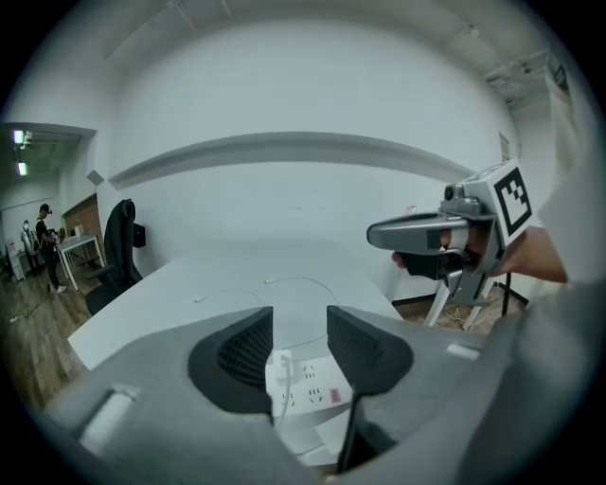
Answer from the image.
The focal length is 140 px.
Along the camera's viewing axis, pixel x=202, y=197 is 106.1 cm out.
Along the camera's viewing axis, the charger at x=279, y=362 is 18.8 cm out.
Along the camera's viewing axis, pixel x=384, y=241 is 14.5 cm out.
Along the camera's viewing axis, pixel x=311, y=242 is 103.5 cm out.
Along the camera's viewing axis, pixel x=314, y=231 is 111.1 cm out.
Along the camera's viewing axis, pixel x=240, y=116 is 75.0 cm out.
